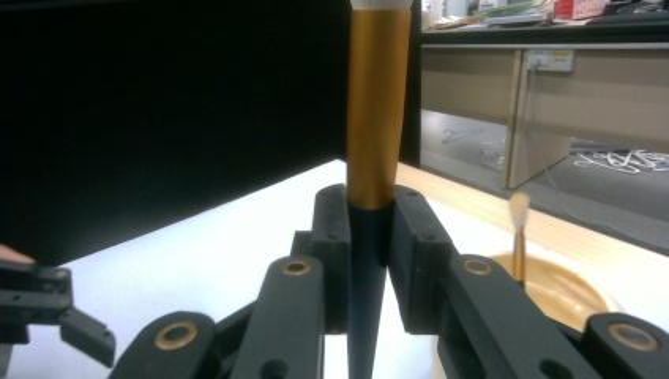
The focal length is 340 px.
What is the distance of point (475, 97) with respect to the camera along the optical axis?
5.571ft

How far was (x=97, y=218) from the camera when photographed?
23.62 inches

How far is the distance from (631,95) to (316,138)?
1137 millimetres

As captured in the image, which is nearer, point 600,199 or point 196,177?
point 196,177

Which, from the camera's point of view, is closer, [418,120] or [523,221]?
[523,221]

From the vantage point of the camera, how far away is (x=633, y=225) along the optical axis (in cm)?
135.8

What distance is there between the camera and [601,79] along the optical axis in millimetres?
1236

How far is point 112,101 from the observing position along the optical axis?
0.577 meters

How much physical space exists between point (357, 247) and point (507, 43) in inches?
45.03

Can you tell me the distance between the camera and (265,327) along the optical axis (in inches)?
2.08

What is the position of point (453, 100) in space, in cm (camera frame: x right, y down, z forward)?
(63.3, -47.3, 181.0)

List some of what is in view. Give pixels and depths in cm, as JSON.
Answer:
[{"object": "holder", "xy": [556, 292], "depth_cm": 22.2}, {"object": "brush", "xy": [379, 103], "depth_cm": 8.2}]

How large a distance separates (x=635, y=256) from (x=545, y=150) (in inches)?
60.05

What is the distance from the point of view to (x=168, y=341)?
5.4 cm

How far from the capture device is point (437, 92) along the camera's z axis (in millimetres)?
1878

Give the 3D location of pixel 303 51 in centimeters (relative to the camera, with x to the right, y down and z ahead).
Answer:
(-7.1, -32.8, 81.2)

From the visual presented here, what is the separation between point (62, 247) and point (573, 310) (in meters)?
0.706

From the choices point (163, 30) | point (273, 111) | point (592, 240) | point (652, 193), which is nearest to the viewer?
point (592, 240)
